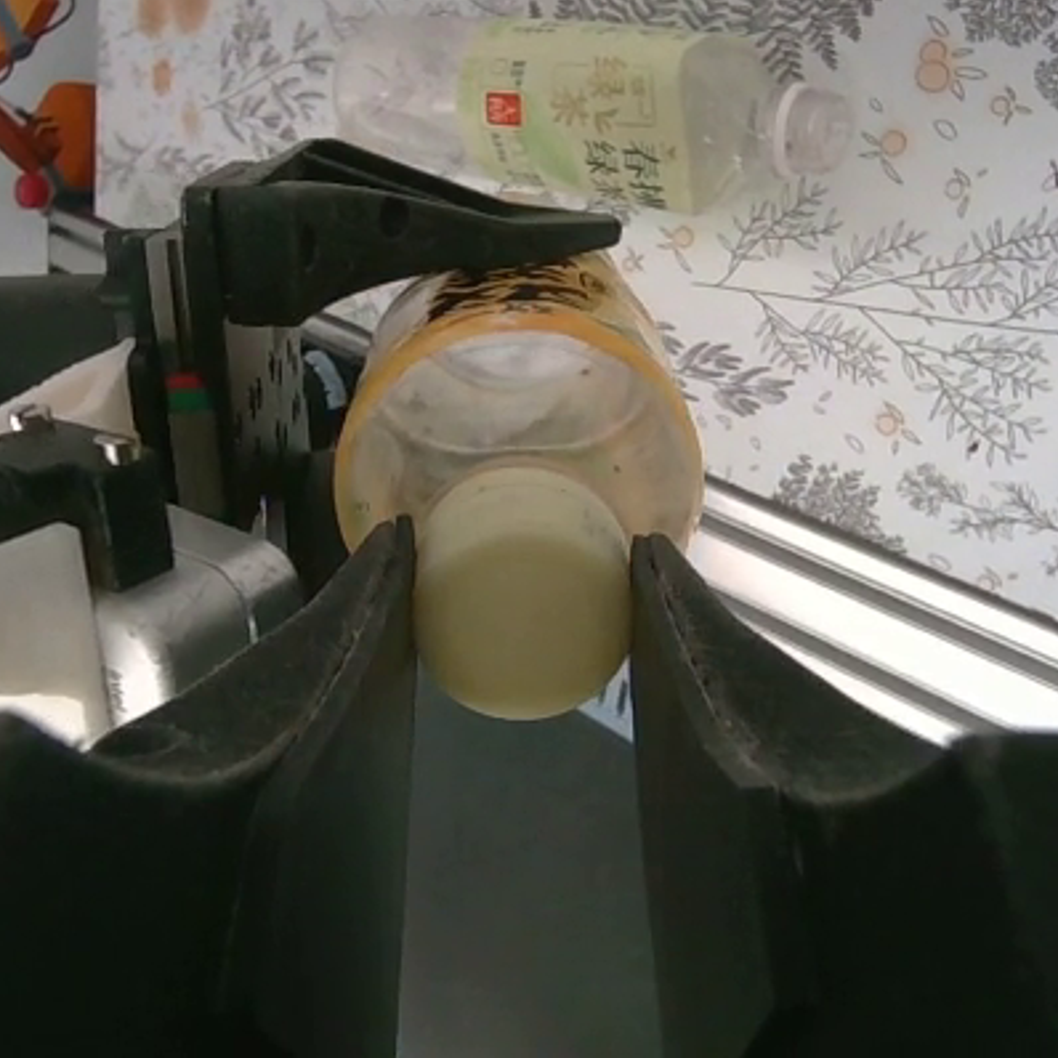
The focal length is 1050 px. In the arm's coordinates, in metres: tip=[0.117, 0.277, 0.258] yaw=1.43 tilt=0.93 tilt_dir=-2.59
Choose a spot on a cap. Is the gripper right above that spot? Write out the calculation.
Cap: at (514, 620)
Going straight down, the gripper lands at: (530, 550)
Gap right in the image ≈ 0.007 m
Gap up in the image ≈ -0.005 m
Image right, in the arm's axes = (cos(yaw), sin(yaw)) = (cos(1.43), sin(1.43)) = (0.140, 0.990)
Image up, in the arm's axes = (-sin(yaw), cos(yaw)) = (-0.990, 0.140)
Move = gap right × image right + gap up × image up = 0.007 × (0.140, 0.990) + (-0.005) × (-0.990, 0.140) = (0.006, 0.006) m
Goal = tip + move = (0.117, 0.277) + (0.006, 0.006) = (0.123, 0.283) m
Length of the move = √(0.006² + 0.006²) = 0.008 m
Lined up (within 0.02 m)? 0.008 < 0.02, so yes
